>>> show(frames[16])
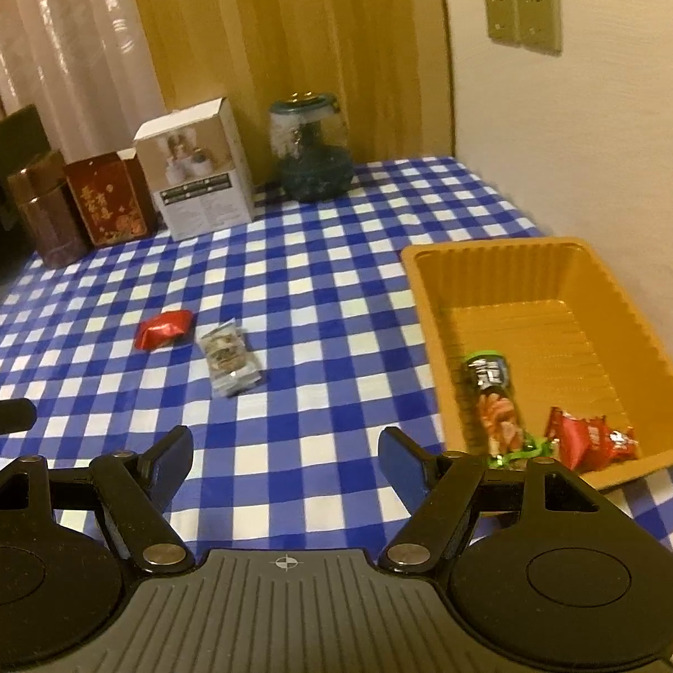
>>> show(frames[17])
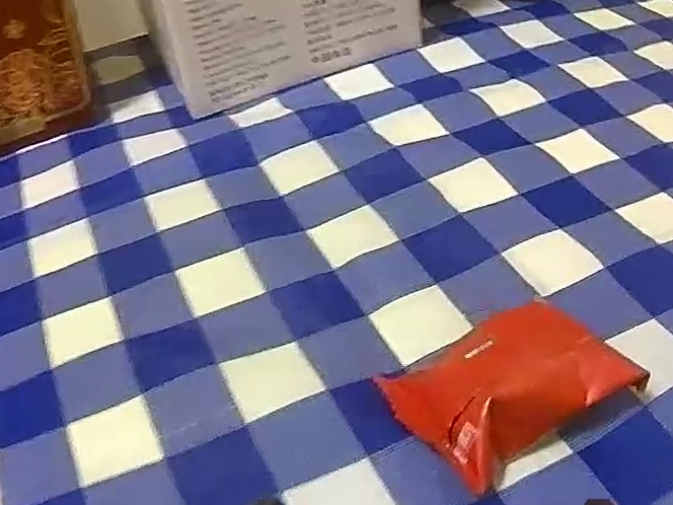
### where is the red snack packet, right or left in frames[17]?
Right.

